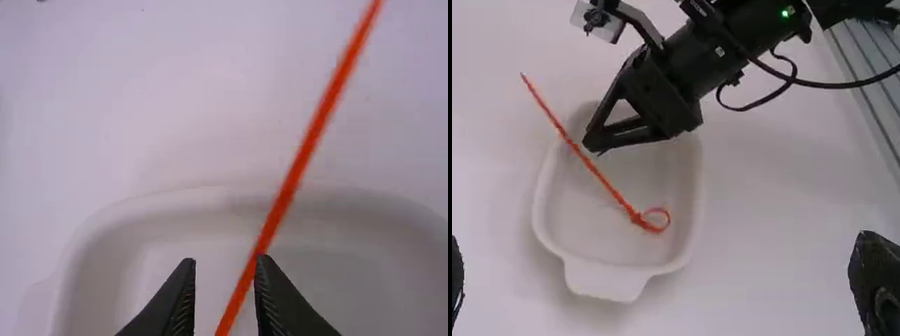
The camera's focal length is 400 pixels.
For alignment with the white dish at (618, 280), would you move the gripper left or right?
=> left
Tell me the along-axis distance from the gripper's tips to the white dish at (618, 280). Give it in inches.
=> 5.4
